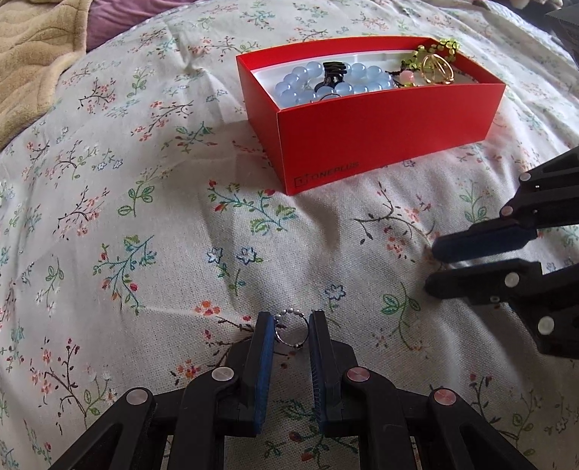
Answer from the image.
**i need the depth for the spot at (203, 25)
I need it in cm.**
27.7 cm

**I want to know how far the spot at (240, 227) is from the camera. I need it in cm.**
14.4 cm

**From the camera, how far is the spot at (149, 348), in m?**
0.114 m

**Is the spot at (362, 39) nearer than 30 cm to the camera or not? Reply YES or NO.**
YES

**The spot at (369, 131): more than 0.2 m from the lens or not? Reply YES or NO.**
NO

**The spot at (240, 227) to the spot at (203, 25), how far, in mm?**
319 mm

